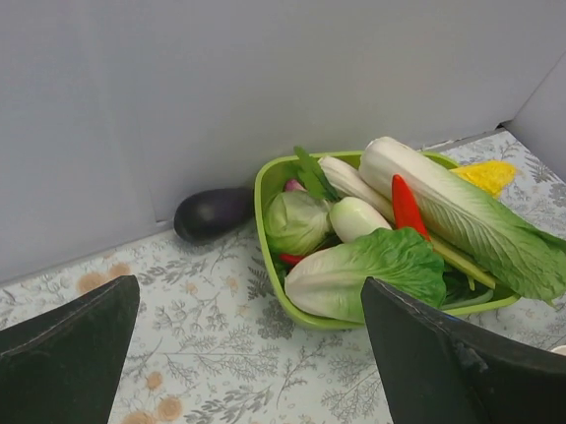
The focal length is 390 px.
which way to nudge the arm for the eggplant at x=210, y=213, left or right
left

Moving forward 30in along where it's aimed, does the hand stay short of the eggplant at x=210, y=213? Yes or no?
no

